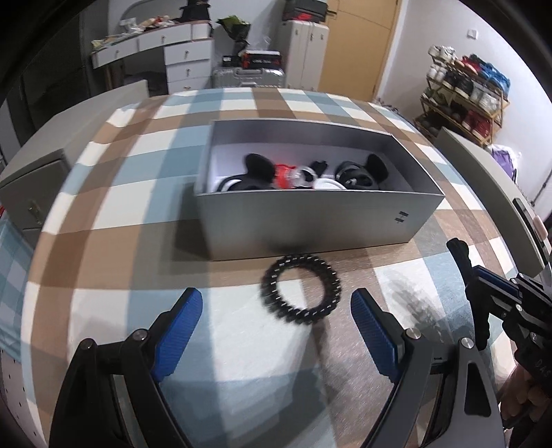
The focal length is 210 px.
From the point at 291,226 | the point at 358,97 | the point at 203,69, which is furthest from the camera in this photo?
the point at 358,97

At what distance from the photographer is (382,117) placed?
40.4 centimetres

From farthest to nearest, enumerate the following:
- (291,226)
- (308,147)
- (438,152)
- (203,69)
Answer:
(203,69)
(438,152)
(308,147)
(291,226)

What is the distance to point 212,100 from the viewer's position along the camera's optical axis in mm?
349

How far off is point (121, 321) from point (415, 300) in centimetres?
22.6

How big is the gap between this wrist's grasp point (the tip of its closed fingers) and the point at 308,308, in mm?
26

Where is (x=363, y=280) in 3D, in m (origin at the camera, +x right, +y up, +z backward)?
(0.067, -0.034, -0.152)

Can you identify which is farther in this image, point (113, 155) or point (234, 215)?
point (113, 155)

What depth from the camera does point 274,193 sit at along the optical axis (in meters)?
0.106

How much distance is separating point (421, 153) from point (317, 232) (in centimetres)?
35.0

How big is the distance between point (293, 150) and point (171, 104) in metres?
0.330

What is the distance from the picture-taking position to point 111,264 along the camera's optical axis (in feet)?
0.438

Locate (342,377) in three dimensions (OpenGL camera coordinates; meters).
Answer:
(0.042, -0.090, -0.108)

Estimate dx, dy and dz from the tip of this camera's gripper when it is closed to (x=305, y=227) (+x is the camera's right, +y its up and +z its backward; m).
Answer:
(0.019, 0.040, -0.003)

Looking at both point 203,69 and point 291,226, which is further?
point 203,69

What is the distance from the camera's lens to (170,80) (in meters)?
1.102

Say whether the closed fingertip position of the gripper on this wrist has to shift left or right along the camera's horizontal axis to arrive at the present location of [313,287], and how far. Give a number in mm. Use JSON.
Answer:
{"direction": "right", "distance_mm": 26}

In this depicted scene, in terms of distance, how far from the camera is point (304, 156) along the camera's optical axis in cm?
19.7

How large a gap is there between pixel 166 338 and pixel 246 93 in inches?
18.72

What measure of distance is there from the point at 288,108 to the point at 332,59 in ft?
6.478

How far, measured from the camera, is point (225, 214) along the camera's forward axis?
112 millimetres

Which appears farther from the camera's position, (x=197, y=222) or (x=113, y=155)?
(x=113, y=155)

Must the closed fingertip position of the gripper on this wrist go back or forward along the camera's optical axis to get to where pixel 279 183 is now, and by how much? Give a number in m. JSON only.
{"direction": "forward", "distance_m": 0.041}

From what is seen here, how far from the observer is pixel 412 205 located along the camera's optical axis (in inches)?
5.16

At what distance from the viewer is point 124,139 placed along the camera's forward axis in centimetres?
24.8

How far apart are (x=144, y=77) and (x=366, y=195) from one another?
2003mm

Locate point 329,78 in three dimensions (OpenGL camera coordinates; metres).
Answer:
(0.543, 1.605, -1.683)
